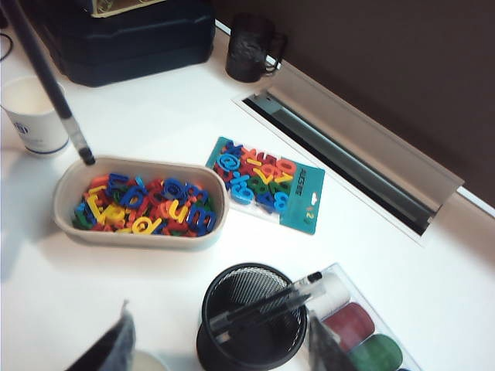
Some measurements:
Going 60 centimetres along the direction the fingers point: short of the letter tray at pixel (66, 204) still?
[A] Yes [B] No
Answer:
[B]
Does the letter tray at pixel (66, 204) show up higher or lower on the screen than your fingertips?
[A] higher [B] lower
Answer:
[A]
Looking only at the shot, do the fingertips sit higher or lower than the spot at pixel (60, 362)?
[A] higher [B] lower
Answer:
[A]
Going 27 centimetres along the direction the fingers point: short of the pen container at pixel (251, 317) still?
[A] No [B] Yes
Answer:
[A]
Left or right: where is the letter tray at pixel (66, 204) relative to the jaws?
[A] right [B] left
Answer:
[B]
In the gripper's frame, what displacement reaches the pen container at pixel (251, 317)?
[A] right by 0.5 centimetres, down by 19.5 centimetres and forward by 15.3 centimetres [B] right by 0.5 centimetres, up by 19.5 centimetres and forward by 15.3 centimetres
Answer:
[A]
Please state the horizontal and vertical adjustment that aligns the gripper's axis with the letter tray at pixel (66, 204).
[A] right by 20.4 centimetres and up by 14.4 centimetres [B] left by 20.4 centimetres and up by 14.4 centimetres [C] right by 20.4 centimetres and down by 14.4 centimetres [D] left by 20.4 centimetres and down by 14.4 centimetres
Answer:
[D]
